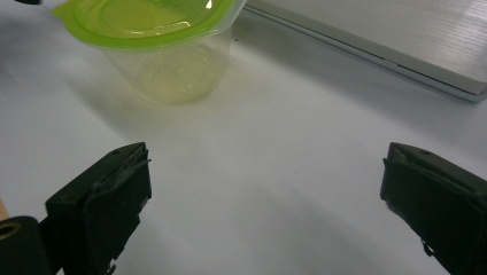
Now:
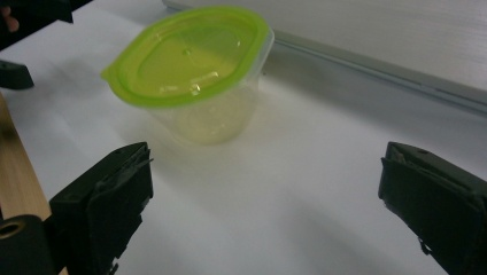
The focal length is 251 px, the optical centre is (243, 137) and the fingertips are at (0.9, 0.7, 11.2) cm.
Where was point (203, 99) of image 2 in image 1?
[170, 44]
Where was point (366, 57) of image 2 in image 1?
[337, 30]
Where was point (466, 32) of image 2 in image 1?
[430, 17]
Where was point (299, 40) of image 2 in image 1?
[271, 8]
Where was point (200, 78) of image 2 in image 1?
[168, 25]
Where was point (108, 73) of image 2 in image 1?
[62, 10]
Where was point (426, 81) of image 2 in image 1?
[390, 57]
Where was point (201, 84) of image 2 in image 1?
[169, 29]
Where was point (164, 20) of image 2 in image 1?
out of view
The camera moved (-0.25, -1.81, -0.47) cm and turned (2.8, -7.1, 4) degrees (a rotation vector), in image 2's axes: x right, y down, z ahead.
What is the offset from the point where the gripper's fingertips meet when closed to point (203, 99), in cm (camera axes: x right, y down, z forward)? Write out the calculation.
Match in image 1: (170, 44)
Lens distortion: small
Without the rotation = (170, 44) rotated by (-2.8, 7.1, -4) degrees = (198, 64)
Shift in y = 64 - 99 = -35 px
Pixels from centre = 64 - 137 = -73 px
Depth = (focal length * move down - pixels from centre * move ahead) / shift = (251 * (-1.81) - (-73) * (-0.47)) / (-35) = (-454.31 - 34.31) / (-35) = -488.62 / (-35) = 14.0 cm
Right of the camera = (x - centre x) * depth / focal length = (203 - 243) * 14.0 / 251 = -2.2 cm
Down from the camera = (y - centre y) * depth / focal length = (99 - 137) * 14.0 / 251 = -2.1 cm
Offset = (right, down, depth) - fingertips = (-2.2, -2.1, 14.0) - (0.9, 0.7, 11.2) = (-3.1, -2.8, 2.8) cm
Would the fingertips close on that exact spot? no
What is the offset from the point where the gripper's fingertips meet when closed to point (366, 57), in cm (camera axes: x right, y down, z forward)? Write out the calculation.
Match in image 1: (337, 30)
Lens distortion: small
Without the rotation = (337, 30) rotated by (-2.8, 7.1, -4) degrees = (364, 31)
Shift in y = 31 - 57 = -26 px
Pixels from centre = 31 - 137 = -106 px
Depth = (focal length * move down - pixels from centre * move ahead) / shift = (251 * (-1.81) - (-106) * (-0.47)) / (-26) = (-454.31 - 49.82) / (-26) = -504.13 / (-26) = 19.4 cm
Right of the camera: about 9.7 cm
Down from the camera: about -6.2 cm
Offset = (right, down, depth) - fingertips = (9.7, -6.2, 19.4) - (0.9, 0.7, 11.2) = (8.8, -6.9, 8.2) cm
Would the fingertips close on that exact spot? no
